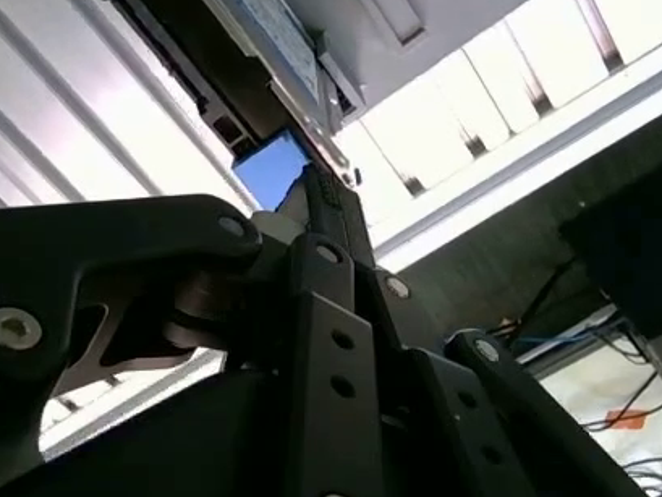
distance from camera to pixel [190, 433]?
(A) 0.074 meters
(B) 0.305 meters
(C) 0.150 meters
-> A
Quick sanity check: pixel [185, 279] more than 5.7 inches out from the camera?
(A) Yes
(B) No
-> B
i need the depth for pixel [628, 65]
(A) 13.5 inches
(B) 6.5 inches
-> A
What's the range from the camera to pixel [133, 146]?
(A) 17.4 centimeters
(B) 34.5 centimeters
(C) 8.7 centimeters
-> B
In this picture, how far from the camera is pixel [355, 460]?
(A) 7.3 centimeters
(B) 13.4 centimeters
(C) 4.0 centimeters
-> A
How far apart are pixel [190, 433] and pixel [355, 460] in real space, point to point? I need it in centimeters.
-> 1.9 centimeters
